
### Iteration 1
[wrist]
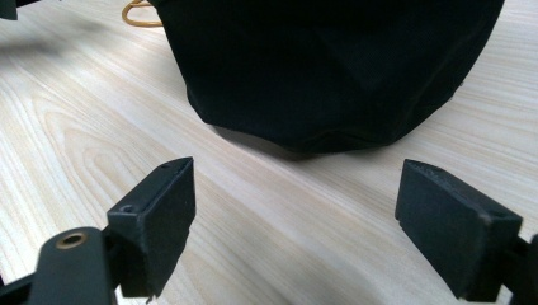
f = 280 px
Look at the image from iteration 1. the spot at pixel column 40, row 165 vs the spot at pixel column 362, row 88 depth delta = 76mm
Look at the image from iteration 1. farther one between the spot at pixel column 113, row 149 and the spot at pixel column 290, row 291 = the spot at pixel column 113, row 149

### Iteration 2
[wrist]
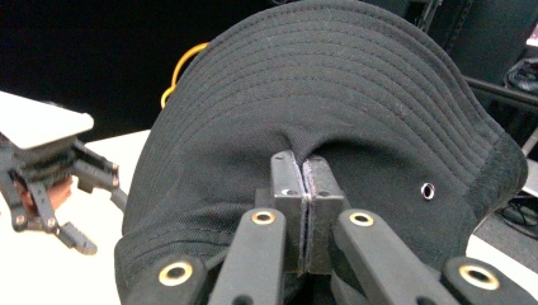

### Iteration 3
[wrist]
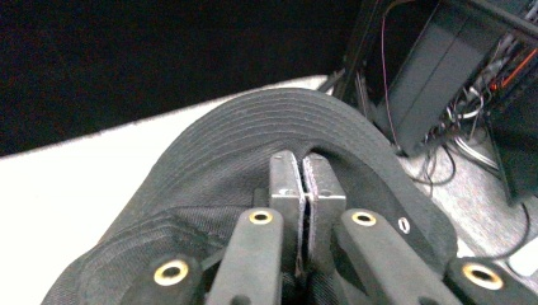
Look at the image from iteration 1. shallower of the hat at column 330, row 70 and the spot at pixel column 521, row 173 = the hat at column 330, row 70

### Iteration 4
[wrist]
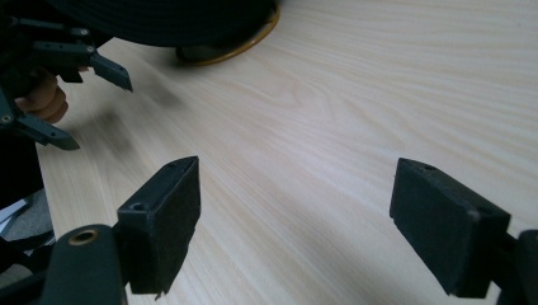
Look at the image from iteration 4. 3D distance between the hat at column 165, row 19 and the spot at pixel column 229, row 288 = 271mm
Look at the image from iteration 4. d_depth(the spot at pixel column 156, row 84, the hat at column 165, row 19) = 71mm
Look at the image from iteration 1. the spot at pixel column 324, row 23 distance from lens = 110mm
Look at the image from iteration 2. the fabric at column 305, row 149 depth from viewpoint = 101mm
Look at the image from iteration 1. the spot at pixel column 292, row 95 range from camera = 137mm
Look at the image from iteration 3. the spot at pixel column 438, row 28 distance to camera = 1044mm
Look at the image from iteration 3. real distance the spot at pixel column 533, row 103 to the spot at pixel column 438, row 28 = 671mm
